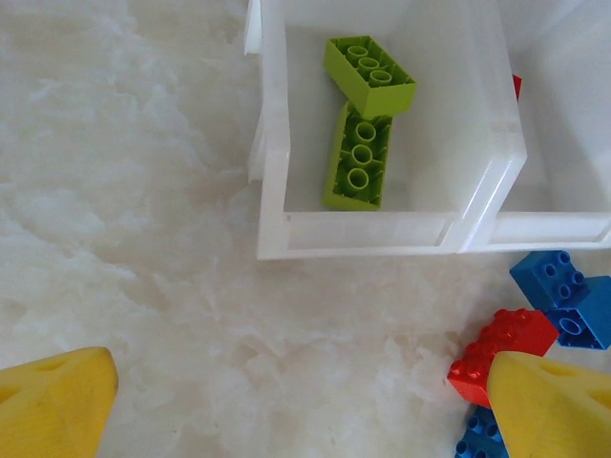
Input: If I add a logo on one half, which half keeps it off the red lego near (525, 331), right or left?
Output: left
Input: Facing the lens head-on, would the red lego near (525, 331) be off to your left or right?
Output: left
